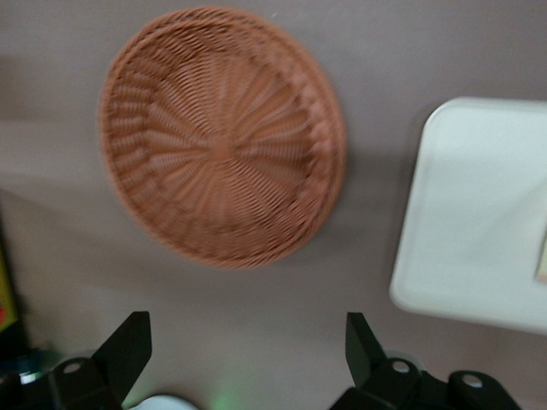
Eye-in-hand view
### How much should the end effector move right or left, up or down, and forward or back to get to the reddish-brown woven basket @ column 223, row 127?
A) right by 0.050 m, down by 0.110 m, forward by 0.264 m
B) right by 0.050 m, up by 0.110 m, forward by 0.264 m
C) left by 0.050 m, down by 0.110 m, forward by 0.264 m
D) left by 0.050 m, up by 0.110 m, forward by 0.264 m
D)

